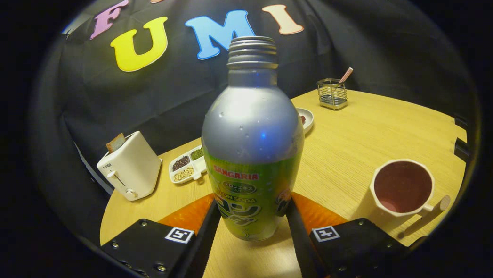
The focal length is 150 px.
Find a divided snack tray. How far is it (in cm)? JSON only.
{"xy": [198, 164], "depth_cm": 39.3}
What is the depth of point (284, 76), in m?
0.765
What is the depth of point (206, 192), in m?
0.306
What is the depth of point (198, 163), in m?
0.397
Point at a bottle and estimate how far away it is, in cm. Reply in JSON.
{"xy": [252, 133], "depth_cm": 7.1}
